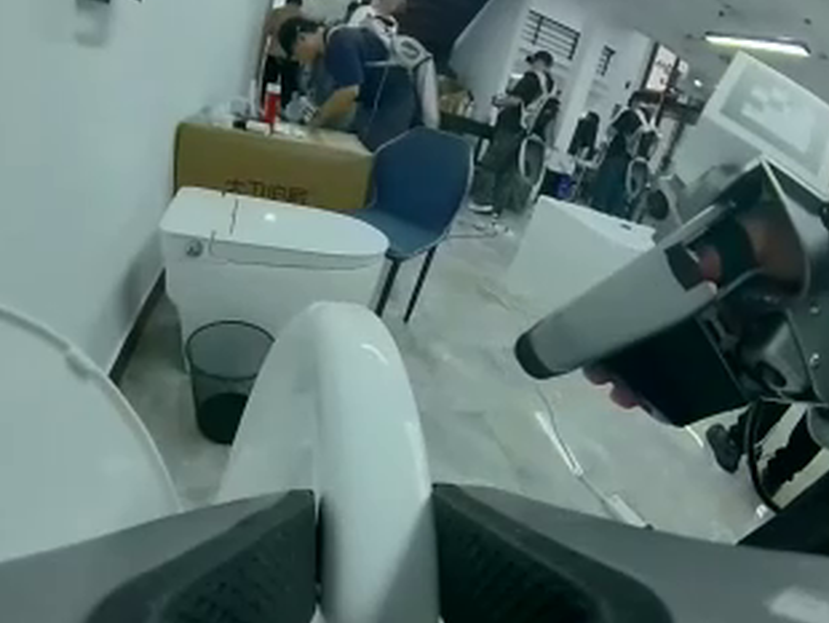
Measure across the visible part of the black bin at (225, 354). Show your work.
Actual size: about 28.2 cm
Edges: (198, 421), (237, 322)
Size in pixels = sqrt((237 - 198)^2 + (421 - 322)^2) = 106 px
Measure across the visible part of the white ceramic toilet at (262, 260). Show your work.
Actual size: about 59.9 cm
Edges: (165, 263), (384, 257)
Size in pixels = sqrt((384 - 165)^2 + (263 - 257)^2) = 219 px
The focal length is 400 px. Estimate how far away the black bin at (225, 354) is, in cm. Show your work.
Distance from the camera = focal length * actual size / size in pixels = 400 * 28.2 / 106 = 106.4 cm
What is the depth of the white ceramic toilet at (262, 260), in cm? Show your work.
Distance from the camera = focal length * actual size / size in pixels = 400 * 59.9 / 219 = 109.4 cm
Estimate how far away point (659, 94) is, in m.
3.93
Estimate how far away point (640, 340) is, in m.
0.13
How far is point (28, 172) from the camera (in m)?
0.53
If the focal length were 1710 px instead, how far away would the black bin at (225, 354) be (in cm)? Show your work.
Distance from the camera = focal length * actual size / size in pixels = 1710 * 28.2 / 106 = 454.9 cm
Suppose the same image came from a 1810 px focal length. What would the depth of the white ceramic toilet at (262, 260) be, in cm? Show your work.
Distance from the camera = focal length * actual size / size in pixels = 1810 * 59.9 / 219 = 495.1 cm
